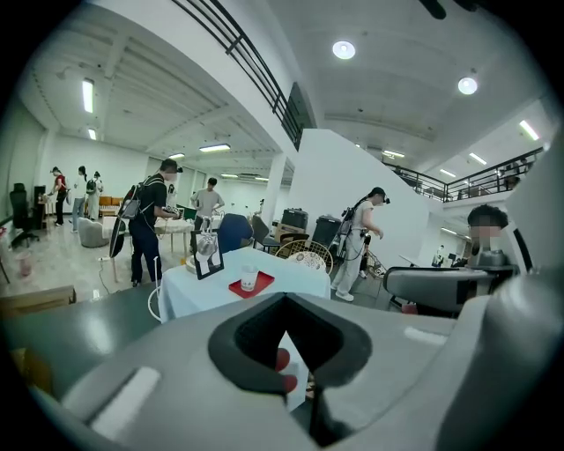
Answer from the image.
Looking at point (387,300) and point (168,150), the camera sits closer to point (387,300).
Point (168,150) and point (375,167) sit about six hundred sixty-six centimetres from each other.
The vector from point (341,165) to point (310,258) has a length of two hundred ninety-three centimetres.
